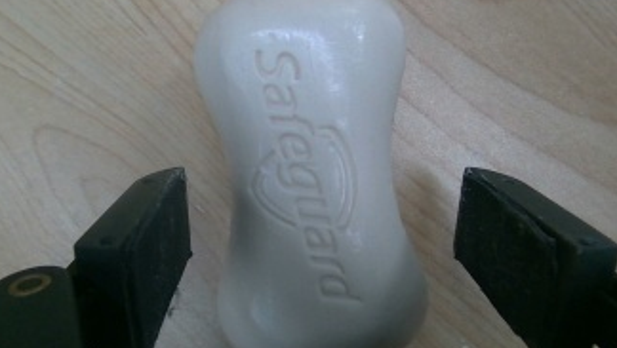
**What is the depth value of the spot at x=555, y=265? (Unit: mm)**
~67 mm

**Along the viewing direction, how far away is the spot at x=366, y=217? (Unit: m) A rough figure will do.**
~0.09 m

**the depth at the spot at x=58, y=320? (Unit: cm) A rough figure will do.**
~5 cm

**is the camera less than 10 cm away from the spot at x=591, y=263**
yes

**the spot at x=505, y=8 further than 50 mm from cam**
yes

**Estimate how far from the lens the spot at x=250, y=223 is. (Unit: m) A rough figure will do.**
~0.09 m

